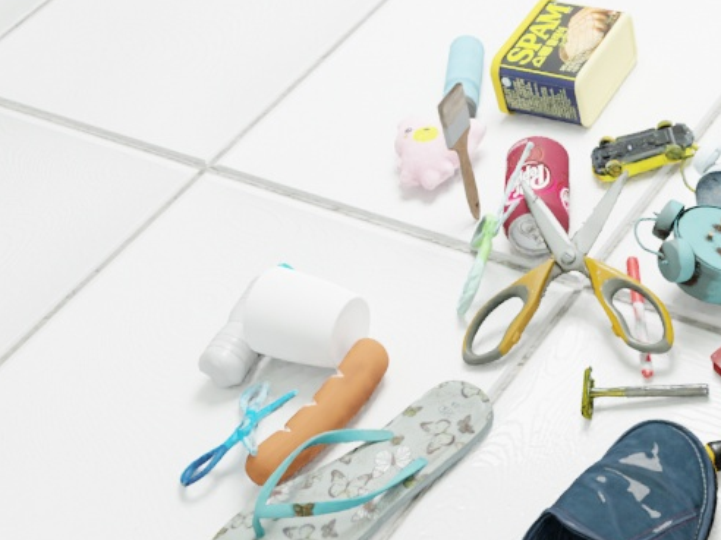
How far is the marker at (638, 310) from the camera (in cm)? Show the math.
Edge pixels: (631, 255), (648, 380)
Real size parallel to the image plane ≈ 11.1 cm
Size in the image = √((648 − 631)² + (380 − 255)²) = 126 px
Focal length ≈ 1340 px
Distance from the camera = focal length × real size / size in the image = 1340 × 11.1 / 126 = 118.0 cm
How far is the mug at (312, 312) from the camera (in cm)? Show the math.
Edge pixels: (244, 294), (369, 332)
Real size parallel to the image plane ≈ 11.9 cm
Size in the image = √((369 − 244)² + (332 − 294)²) = 131 px
Distance from the camera = focal length × real size / size in the image = 1340 × 11.9 / 131 = 121.7 cm
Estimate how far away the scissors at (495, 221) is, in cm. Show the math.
Edge pixels: (532, 143), (455, 313)
Real size parallel to the image plane ≈ 16.9 cm
Size in the image = √((532 − 455)² + (313 − 143)²) = 187 px
Distance from the camera = focal length × real size / size in the image = 1340 × 16.9 / 187 = 121.1 cm
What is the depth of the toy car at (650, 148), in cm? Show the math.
Edge pixels: (591, 164), (694, 135)
Real size parallel to the image plane ≈ 10.5 cm
Size in the image = √((694 − 591)² + (164 − 135)²) = 107 px
Distance from the camera = focal length × real size / size in the image = 1340 × 10.5 / 107 = 131.5 cm
